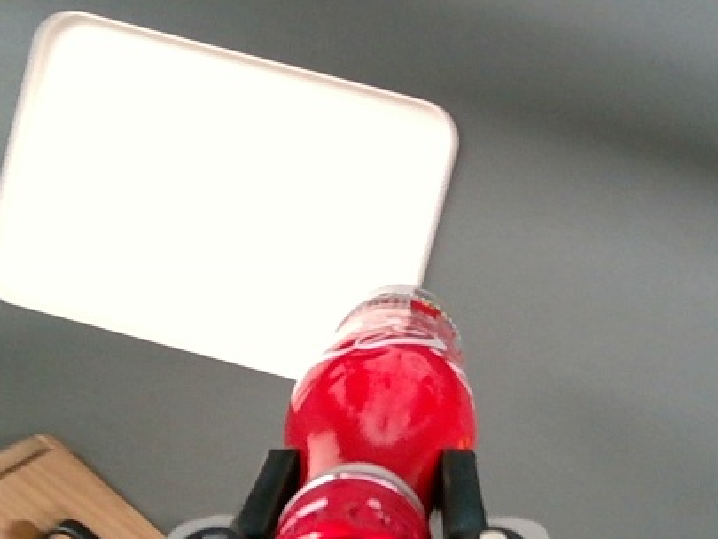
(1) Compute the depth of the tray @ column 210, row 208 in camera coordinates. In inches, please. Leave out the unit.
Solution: 24.3
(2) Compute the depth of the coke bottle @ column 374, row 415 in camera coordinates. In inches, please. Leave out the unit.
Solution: 5.9
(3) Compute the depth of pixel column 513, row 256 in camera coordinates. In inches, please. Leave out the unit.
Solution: 23.7
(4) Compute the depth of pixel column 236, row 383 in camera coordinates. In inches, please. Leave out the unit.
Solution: 24.6
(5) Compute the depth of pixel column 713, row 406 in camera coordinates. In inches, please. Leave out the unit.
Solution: 23.5
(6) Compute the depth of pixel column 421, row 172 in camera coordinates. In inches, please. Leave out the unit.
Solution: 23.7
